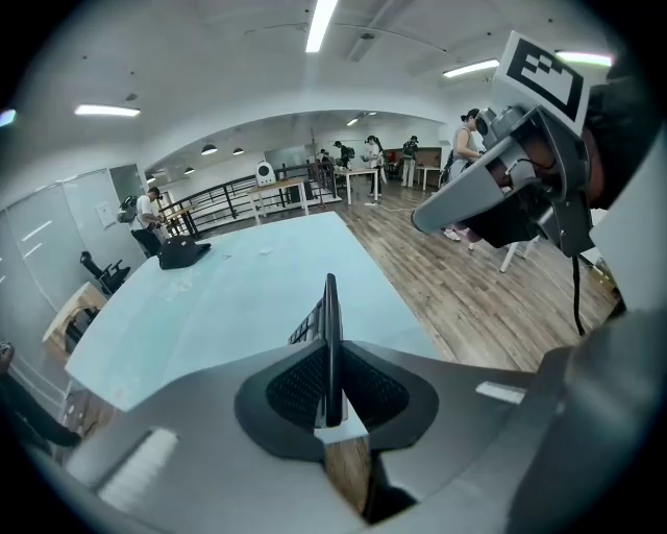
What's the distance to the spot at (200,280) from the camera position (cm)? 40.3 cm
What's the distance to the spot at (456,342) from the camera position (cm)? 84.7 cm
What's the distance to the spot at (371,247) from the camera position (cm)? 189.4 cm
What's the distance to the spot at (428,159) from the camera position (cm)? 432.8 cm
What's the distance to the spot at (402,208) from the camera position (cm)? 301.0 cm
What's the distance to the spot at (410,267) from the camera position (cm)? 153.0 cm
